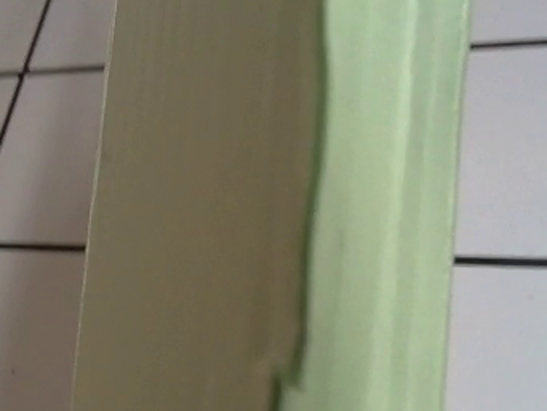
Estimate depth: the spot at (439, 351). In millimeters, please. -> Roughly 65 mm.
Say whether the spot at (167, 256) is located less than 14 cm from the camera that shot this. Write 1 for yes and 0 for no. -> 1
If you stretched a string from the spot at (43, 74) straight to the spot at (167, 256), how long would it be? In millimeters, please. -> Roughly 291 mm.
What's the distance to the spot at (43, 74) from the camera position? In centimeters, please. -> Roughly 32.3 cm.
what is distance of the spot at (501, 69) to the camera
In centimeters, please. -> Roughly 27.4 cm.
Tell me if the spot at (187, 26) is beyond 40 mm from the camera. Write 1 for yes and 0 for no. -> 1
